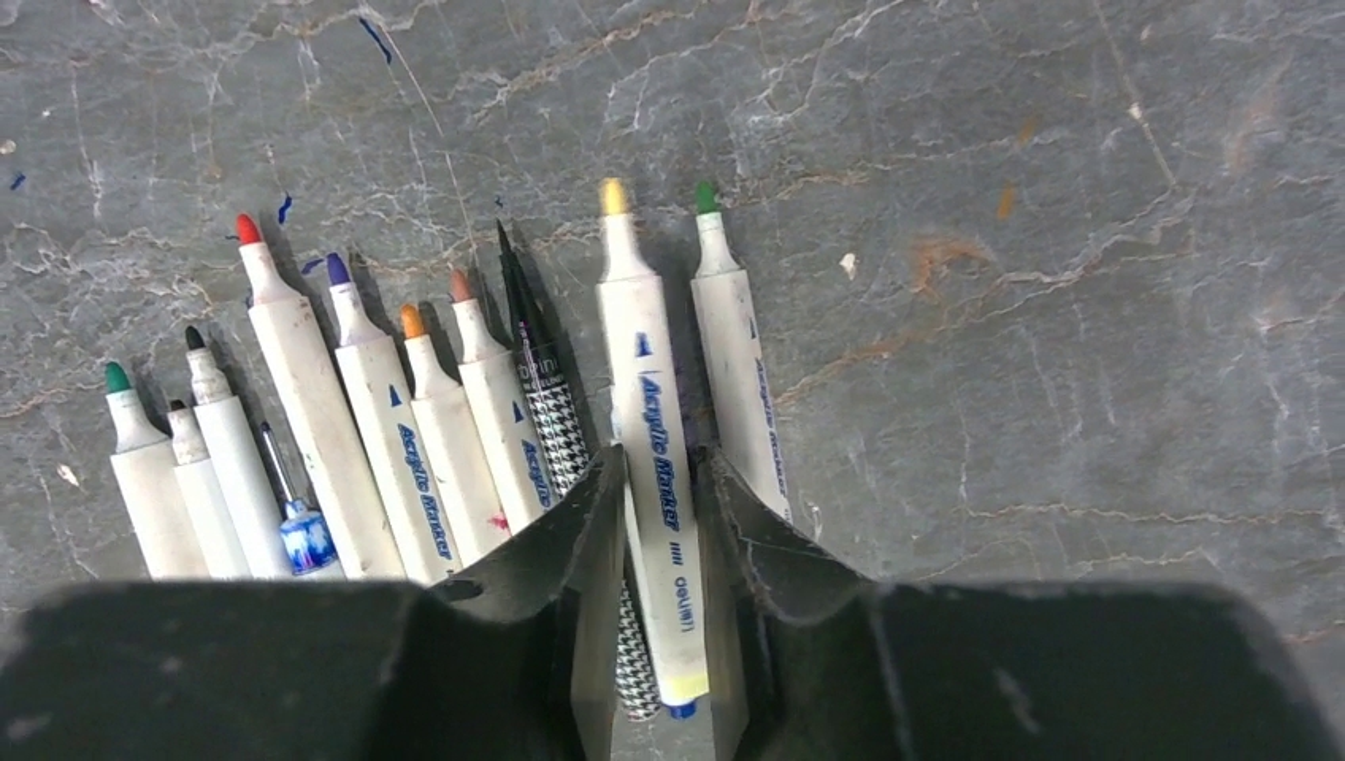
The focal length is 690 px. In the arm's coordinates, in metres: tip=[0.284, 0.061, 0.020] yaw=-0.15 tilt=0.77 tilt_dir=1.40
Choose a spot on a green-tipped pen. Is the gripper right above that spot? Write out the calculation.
Green-tipped pen: pixel (733, 365)
Where the gripper would land: (661, 459)
Offset right in the image: about 0.016 m
Offset up in the image: about 0.021 m
Image right, in the arm's axes = (cos(yaw), sin(yaw)) = (cos(-0.15), sin(-0.15)) = (0.989, -0.149)
Image up, in the arm's axes = (-sin(yaw), cos(yaw)) = (0.149, 0.989)
Move = offset right * image right + offset up * image up = 0.016 * (0.989, -0.149) + 0.021 * (0.149, 0.989) = (0.019, 0.018) m
Target = tip + move = (0.284, 0.061) + (0.019, 0.018) = (0.303, 0.079) m
Distance to move = sqrt(0.019^2 + 0.018^2) = 0.026 m
Lined up (within 0.02 m)? 0.026 >= 0.02, so no
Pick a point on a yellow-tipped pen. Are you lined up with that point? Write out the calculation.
Yellow-tipped pen: pixel (643, 349)
Where the gripper would land: (661, 459)
Offset right in the image: about -0.004 m
Offset up in the image: about 0.025 m
Image right, in the arm's axes = (cos(yaw), sin(yaw)) = (cos(-0.15), sin(-0.15)) = (0.989, -0.149)
Image up, in the arm's axes = (-sin(yaw), cos(yaw)) = (0.149, 0.989)
Move = offset right * image right + offset up * image up = -0.004 * (0.989, -0.149) + 0.025 * (0.149, 0.989) = (0.000, 0.025) m
Target = tip + move = (0.284, 0.061) + (0.000, 0.025) = (0.284, 0.086) m
Distance to move = sqrt(0.000^2 + 0.025^2) = 0.025 m
Lined up (within 0.02 m)? 0.025 >= 0.02, so no
